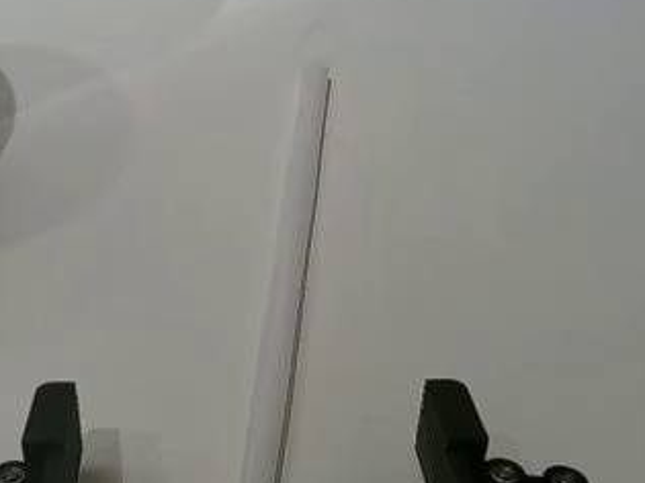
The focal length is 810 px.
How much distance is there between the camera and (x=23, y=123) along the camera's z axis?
0.797 ft

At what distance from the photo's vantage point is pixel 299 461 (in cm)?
17.9

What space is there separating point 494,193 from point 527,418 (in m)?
0.07

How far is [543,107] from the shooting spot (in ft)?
0.91

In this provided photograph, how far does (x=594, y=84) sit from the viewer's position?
28.7 cm

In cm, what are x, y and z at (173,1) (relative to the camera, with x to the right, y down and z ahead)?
(-5.5, -8.7, 29.3)

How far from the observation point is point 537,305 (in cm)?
22.0

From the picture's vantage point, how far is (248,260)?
21.7cm

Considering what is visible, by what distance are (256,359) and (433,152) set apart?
3.71 inches

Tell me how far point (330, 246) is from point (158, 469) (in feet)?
0.26

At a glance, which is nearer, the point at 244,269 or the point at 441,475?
the point at 441,475

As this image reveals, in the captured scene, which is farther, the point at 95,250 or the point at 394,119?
the point at 394,119

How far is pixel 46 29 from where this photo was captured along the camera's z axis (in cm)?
27.6

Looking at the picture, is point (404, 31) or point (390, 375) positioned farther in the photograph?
point (404, 31)

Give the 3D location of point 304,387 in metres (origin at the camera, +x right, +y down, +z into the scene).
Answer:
(-0.005, 0.035, 0.192)

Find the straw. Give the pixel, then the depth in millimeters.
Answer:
(283, 297), 209 millimeters

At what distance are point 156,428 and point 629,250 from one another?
5.55 inches

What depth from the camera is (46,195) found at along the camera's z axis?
22.4 cm
